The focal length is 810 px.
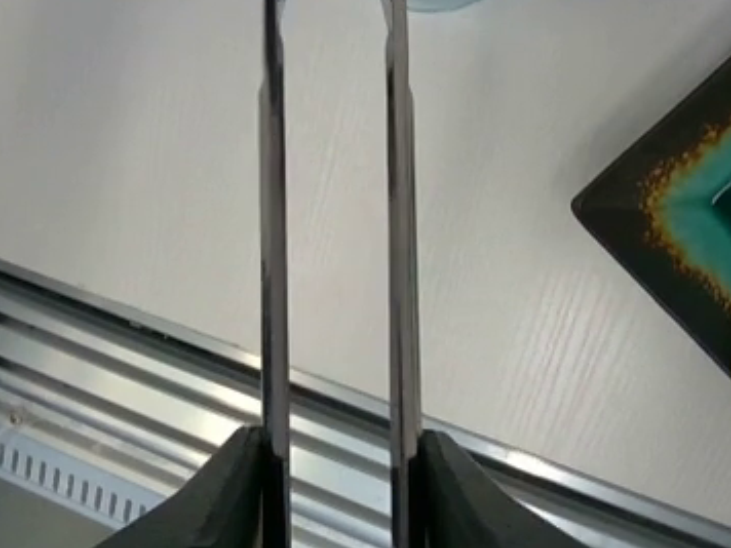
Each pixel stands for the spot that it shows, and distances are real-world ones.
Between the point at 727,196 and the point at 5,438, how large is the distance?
1.485ft

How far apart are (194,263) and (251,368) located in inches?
2.66

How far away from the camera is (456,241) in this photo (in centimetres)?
40.5

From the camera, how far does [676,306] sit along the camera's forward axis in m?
0.36

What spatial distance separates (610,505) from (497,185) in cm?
17.8

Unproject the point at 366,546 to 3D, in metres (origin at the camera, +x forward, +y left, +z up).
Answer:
(0.459, -0.001, -0.160)

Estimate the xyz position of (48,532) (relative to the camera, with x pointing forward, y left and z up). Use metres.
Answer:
(0.531, 0.217, -0.176)

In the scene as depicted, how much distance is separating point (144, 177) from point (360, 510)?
0.734 feet

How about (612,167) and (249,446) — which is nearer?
(249,446)

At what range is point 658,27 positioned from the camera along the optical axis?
1.174 ft

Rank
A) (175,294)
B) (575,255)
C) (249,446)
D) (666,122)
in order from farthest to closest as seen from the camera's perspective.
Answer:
(175,294), (575,255), (666,122), (249,446)

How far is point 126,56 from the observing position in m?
0.43

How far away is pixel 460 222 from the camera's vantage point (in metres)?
0.40

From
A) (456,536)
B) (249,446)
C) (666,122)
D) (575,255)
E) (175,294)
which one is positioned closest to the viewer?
(456,536)

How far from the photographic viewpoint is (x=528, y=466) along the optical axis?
42.1 centimetres

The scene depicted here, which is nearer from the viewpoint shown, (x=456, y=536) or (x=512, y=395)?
(x=456, y=536)

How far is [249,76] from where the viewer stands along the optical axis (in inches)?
16.42

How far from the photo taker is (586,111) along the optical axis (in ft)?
1.23

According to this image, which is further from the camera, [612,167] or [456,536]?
[612,167]

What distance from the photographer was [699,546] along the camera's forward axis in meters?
0.41

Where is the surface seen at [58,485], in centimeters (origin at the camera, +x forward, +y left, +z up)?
(51.6, 20.3, -13.9)

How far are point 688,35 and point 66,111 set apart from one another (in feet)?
1.05

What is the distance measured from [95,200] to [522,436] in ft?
0.89
